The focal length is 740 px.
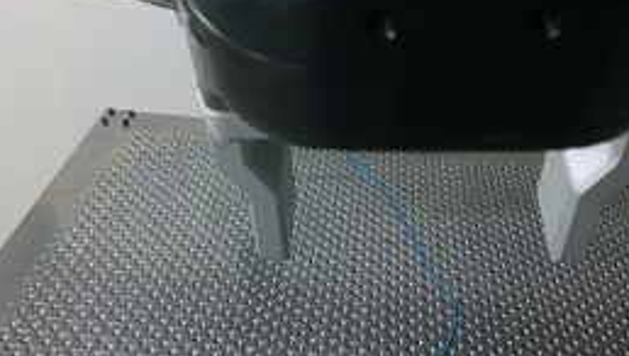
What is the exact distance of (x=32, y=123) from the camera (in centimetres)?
170.9

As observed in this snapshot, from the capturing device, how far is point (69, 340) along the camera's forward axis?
727 mm

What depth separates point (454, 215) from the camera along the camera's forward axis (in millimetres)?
934

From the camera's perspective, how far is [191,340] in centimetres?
73.1

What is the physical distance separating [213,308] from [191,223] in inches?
6.24

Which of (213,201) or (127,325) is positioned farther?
(213,201)

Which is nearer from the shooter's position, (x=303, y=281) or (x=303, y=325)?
(x=303, y=325)

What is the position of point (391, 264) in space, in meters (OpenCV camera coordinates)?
(0.088, 0.099, 0.842)

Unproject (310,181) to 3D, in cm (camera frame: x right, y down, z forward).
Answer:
(-0.5, 0.5, 99.1)

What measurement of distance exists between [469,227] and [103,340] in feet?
1.47

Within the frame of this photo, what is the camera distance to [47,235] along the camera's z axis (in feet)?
2.85

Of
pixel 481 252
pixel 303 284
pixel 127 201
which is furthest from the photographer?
pixel 127 201

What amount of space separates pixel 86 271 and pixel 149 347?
14.3 cm

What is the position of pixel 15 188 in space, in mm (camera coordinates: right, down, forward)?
(-705, 28, 1814)

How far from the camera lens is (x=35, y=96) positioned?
167.2cm

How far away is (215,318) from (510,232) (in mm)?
380

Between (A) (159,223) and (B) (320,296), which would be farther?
(A) (159,223)

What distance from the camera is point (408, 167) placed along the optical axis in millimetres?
1033

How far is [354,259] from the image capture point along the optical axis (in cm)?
84.9

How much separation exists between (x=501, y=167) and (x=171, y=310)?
519mm

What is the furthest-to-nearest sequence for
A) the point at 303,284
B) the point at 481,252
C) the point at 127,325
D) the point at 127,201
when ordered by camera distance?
the point at 127,201
the point at 481,252
the point at 303,284
the point at 127,325

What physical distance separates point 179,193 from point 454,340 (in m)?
0.41

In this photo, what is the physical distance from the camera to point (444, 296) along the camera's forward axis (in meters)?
0.80
